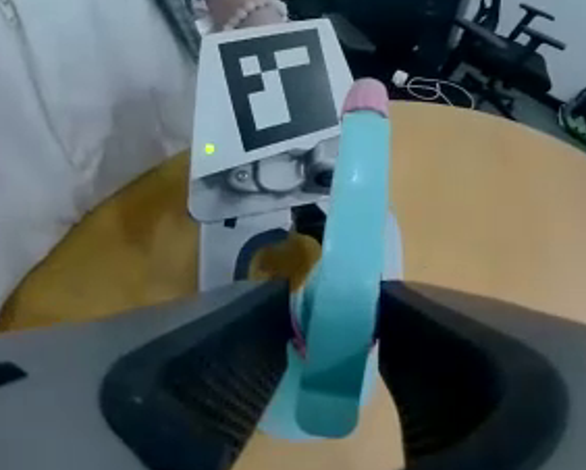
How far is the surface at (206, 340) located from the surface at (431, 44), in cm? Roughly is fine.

approx. 184cm

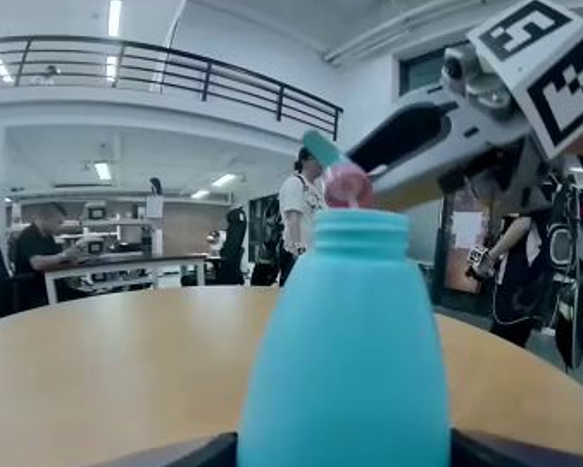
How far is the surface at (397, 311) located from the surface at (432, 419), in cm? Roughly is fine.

approx. 4cm

